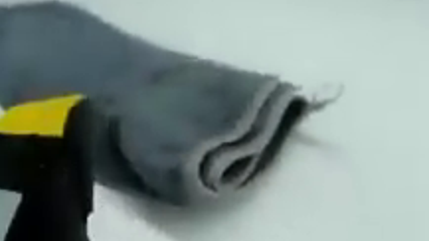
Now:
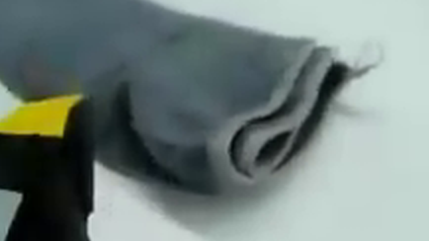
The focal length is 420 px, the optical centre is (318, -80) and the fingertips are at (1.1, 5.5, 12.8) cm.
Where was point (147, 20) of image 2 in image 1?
[130, 54]
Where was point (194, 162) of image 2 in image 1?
[170, 178]
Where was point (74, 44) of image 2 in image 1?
[65, 73]
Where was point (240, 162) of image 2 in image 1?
[207, 179]
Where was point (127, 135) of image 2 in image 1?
[115, 155]
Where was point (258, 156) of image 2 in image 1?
[223, 174]
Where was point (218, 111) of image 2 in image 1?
[190, 136]
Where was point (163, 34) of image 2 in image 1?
[144, 68]
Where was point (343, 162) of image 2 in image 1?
[304, 185]
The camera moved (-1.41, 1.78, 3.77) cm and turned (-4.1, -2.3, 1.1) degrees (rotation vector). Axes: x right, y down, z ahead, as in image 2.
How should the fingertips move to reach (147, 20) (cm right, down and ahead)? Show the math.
In image 1: (130, 54)
Lens distortion: too large to triangulate
Depth ~ 33.5 cm
Right of the camera ~ -14.8 cm
Down from the camera ~ 8.7 cm
Offset = (right, down, depth) - fingertips = (-14.8, 8.7, 33.5) - (1.1, 5.5, 12.8) = (-15.9, 3.2, 20.7) cm
Between the fingers? no
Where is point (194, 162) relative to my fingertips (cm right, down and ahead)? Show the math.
In image 1: (170, 178)
Lens distortion: too large to triangulate
Depth ~ 17.4 cm
Right of the camera ~ -6.0 cm
Down from the camera ~ 11.9 cm
Offset = (right, down, depth) - fingertips = (-6.0, 11.9, 17.4) - (1.1, 5.5, 12.8) = (-7.1, 6.4, 4.6) cm
Between the fingers? no
